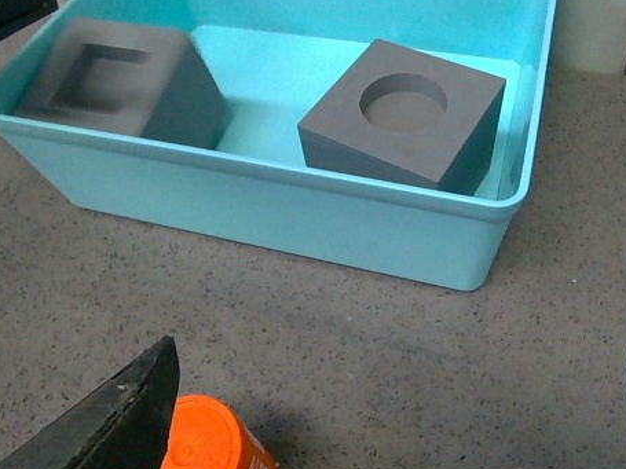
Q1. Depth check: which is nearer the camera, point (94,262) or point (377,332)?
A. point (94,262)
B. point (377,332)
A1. B

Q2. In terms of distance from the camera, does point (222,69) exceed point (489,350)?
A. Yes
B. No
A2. A

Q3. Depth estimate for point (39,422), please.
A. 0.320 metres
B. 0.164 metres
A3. A

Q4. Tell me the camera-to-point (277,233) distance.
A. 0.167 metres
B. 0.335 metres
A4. B

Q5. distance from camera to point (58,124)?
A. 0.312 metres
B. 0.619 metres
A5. A

